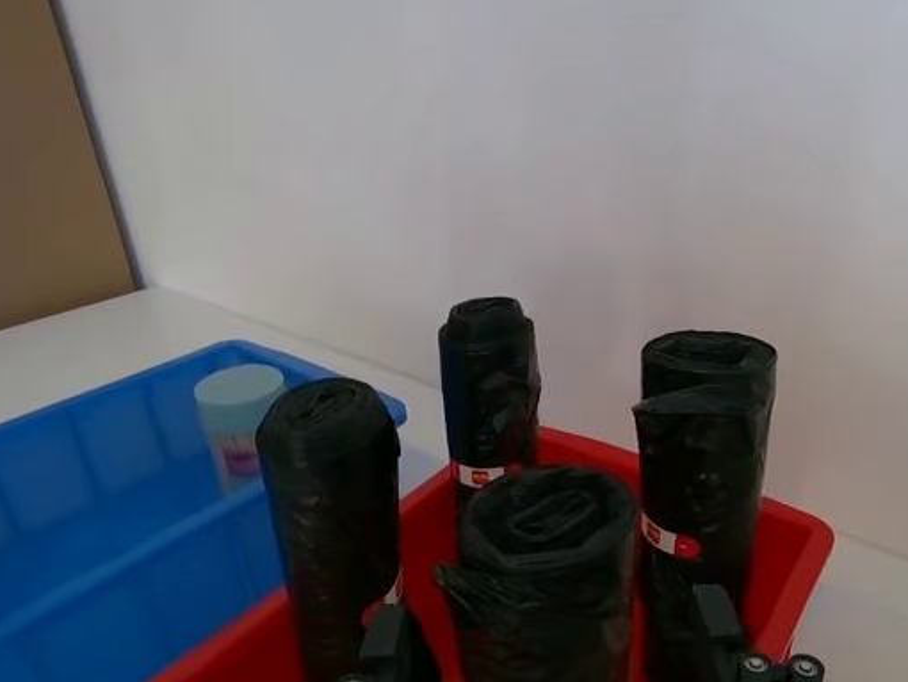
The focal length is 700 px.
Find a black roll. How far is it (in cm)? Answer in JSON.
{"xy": [538, 588], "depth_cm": 15.6}
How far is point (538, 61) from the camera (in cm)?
40.9
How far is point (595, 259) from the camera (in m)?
0.44
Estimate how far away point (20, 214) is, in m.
0.68
